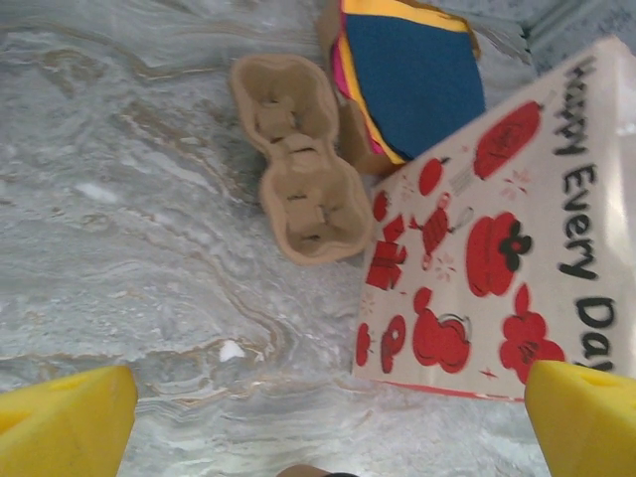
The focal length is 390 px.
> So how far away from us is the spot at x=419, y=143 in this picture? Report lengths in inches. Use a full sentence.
The z-distance from the camera to the spot at x=419, y=143 is 16.4 in.
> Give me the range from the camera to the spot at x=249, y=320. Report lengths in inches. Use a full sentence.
The range from the camera to the spot at x=249, y=320 is 14.2 in.
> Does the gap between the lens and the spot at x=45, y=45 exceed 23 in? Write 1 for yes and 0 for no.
0
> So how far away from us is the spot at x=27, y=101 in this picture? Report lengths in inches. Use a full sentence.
The camera sees the spot at x=27, y=101 at a depth of 12.9 in.
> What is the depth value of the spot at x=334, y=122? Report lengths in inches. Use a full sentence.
In this image, the depth of the spot at x=334, y=122 is roughly 15.6 in.
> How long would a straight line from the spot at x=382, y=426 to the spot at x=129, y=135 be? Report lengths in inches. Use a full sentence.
The real-world distance between the spot at x=382, y=426 and the spot at x=129, y=135 is approximately 14.6 in.
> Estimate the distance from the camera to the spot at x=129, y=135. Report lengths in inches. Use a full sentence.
The spot at x=129, y=135 appears at a camera distance of 14.0 in.
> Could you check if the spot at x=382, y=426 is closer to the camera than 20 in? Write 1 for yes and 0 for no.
1
